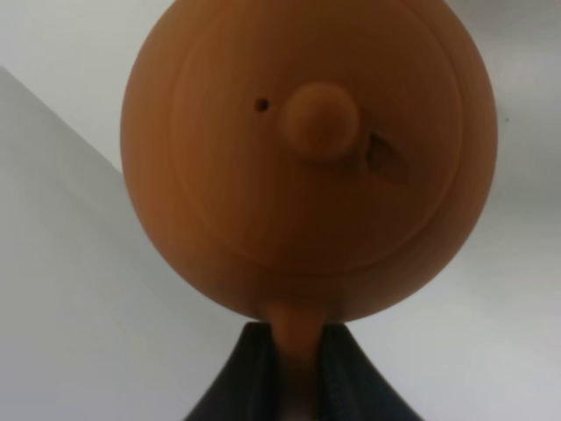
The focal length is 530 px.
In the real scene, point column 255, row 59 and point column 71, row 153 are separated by 300 mm, point to point.
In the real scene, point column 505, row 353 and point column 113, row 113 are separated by 245 mm, point to point.
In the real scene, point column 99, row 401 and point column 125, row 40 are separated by 238 mm, point to point.
